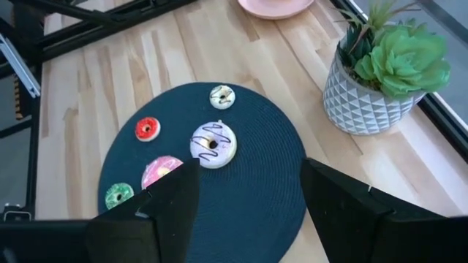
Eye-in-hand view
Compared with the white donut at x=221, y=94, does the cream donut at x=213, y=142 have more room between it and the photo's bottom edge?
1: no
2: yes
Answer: 1: no
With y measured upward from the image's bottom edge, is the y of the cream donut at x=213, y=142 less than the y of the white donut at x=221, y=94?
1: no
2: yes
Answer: 2: yes
